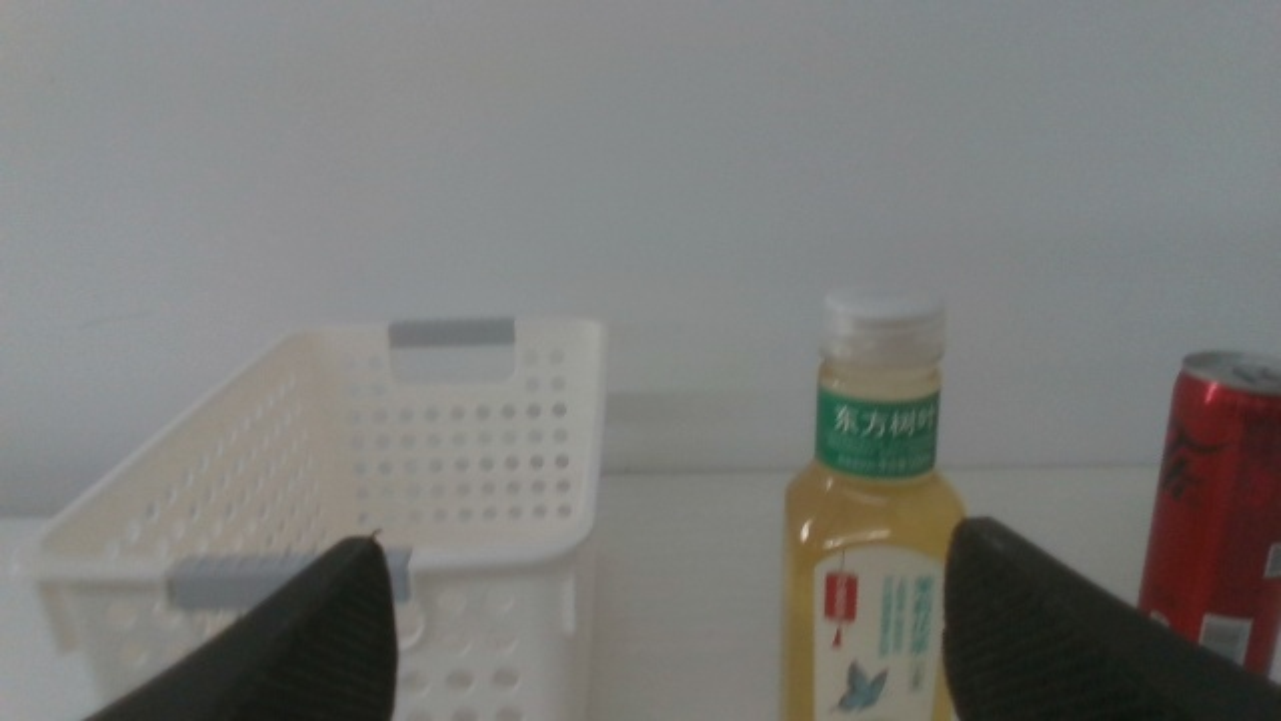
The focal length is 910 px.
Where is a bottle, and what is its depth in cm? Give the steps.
Location: (873, 503)
Edges: (787, 503), (961, 510)
Span in pixels = √((961 − 787)² + (510 − 503)²) = 174 px
Physical span ≈ 5.8 cm
Distance = focal length × physical span ÷ span in pixels = 910 × 5.8 ÷ 174 = 30.3 cm
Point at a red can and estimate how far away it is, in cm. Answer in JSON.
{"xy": [1211, 569], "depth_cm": 34.8}
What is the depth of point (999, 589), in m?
0.10
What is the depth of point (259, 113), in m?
0.57
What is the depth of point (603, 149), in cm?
57.9
